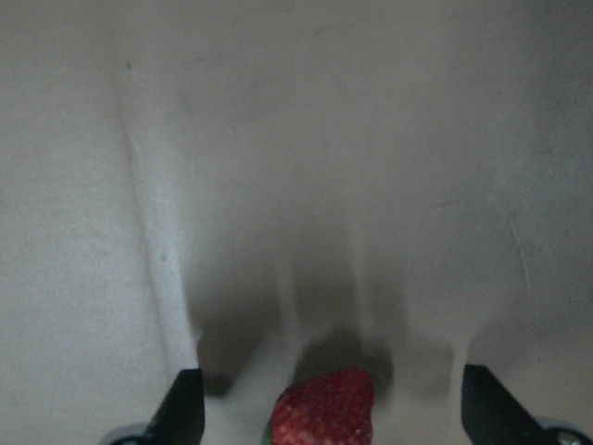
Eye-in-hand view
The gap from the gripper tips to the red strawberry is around 4 cm.
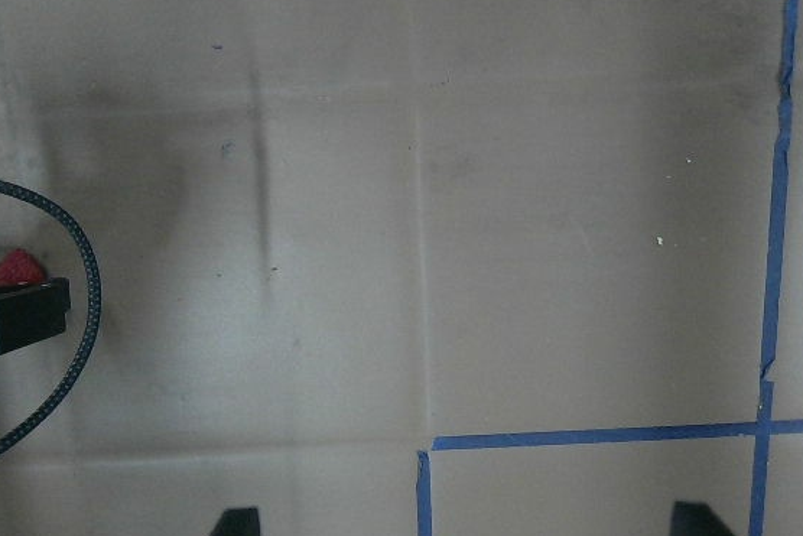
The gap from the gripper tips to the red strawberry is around 37 cm.
